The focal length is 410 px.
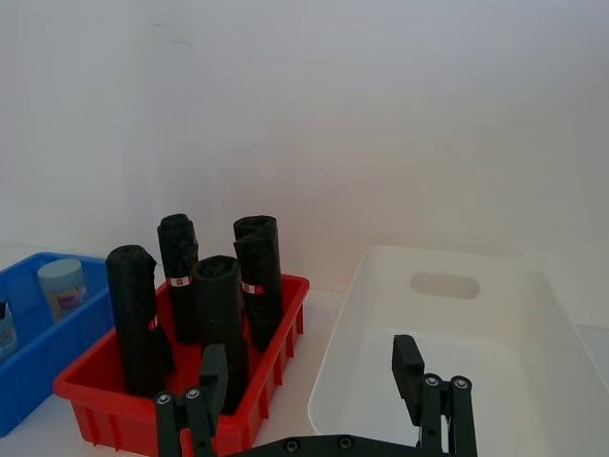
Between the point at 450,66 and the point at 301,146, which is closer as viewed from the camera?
the point at 450,66

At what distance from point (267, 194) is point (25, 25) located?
0.440 meters

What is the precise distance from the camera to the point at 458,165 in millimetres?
505

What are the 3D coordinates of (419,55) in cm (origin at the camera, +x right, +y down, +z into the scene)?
(13.3, -20.2, 47.1)

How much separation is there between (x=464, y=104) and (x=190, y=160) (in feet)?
1.256

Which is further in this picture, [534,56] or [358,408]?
[534,56]

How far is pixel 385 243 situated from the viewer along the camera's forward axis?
0.572 meters

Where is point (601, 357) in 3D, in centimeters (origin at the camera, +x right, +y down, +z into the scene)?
(35.2, 15.3, 48.3)

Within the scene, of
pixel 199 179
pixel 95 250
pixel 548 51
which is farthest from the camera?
pixel 95 250

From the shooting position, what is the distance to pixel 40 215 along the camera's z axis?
2.388 feet

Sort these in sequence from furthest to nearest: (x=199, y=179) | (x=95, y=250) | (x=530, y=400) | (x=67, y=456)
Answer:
(x=95, y=250), (x=199, y=179), (x=530, y=400), (x=67, y=456)

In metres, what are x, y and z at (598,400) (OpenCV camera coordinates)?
(0.208, 0.122, 0.289)

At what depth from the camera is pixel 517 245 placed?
0.523 meters

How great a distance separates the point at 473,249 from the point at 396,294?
0.127m

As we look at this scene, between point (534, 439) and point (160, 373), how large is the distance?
36.1 cm

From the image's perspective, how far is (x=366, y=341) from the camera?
1.619ft

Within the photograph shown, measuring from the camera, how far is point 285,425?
0.396m

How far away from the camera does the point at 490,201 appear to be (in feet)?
1.676

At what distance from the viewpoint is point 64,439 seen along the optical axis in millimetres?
378

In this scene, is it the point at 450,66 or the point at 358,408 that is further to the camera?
the point at 450,66

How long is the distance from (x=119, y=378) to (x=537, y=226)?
0.513 meters

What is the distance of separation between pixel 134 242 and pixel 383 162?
0.439 m

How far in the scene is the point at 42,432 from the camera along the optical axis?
384mm
